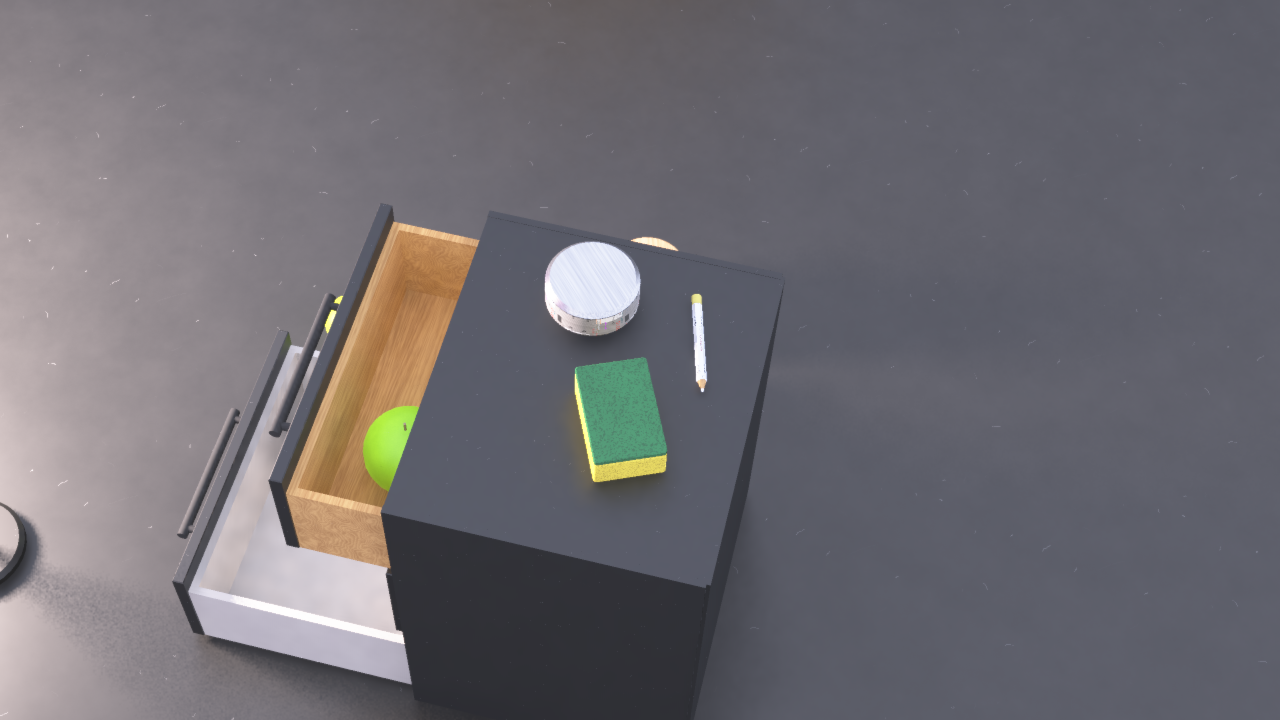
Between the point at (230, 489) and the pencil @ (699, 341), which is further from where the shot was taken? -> The point at (230, 489) lies farther out.
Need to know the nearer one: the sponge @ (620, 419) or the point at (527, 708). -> The sponge @ (620, 419) is nearer.
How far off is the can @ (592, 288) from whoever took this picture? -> Estimated at 1.62 m.
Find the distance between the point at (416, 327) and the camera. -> I'd say 1.79 m.
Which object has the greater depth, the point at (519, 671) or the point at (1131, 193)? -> The point at (1131, 193).
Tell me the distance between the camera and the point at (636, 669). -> About 1.67 m from the camera.
